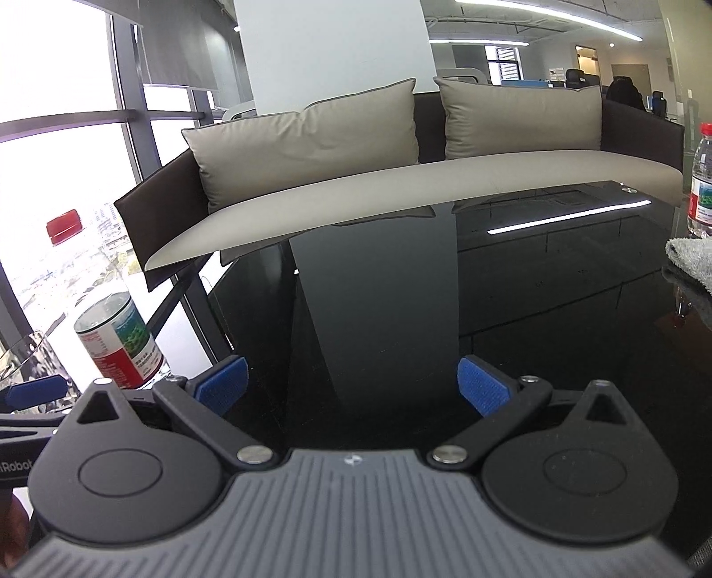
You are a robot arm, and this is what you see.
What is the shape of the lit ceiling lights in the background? Long, thin and straight
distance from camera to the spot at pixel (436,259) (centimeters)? ~44.0 cm
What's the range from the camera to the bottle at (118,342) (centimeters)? ~22.1 cm
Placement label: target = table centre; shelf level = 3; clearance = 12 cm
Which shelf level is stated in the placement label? Shelf level 3
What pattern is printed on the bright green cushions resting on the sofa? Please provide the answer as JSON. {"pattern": null, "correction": "The cushions on the sofa are not bright green; they are plain beige-grey."}
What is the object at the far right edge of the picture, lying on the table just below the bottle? It is a piece of grey, fluffy cloth resembling a towel.
